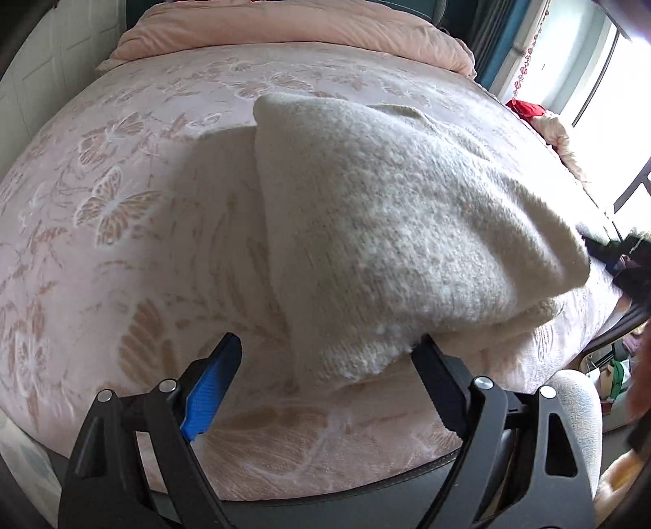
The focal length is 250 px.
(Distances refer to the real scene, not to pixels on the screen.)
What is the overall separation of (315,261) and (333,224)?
0.061 ft

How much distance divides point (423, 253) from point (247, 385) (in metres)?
0.11

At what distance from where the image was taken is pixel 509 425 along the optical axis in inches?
2.16

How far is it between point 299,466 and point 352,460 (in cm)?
3.1

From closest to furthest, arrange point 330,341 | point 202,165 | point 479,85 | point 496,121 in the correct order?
point 330,341 < point 202,165 < point 496,121 < point 479,85

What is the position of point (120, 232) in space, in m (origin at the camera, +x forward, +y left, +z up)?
(0.149, 0.161, 0.027)

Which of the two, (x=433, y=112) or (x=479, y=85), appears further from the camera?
(x=479, y=85)

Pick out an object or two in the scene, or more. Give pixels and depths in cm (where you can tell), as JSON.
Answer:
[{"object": "cream knitted sweater", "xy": [387, 227], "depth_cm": 10.9}, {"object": "pink flowered bed cover", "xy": [121, 243], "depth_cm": 14.4}, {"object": "white furry seat", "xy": [577, 407]}, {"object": "window", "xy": [610, 81]}, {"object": "pink duvet", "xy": [305, 29]}]

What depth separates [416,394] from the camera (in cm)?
13.8

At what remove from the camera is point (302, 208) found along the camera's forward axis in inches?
4.85

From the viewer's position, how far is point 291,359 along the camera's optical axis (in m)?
0.13

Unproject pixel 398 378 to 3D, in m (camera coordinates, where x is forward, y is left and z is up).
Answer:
(0.142, -0.046, -0.069)

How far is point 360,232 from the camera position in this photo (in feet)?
0.35

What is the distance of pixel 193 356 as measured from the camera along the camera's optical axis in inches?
4.79

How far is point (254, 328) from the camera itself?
13.7cm

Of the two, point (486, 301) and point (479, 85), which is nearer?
point (486, 301)

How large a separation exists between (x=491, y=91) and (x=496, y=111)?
1165 millimetres

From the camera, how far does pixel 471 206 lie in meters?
0.13
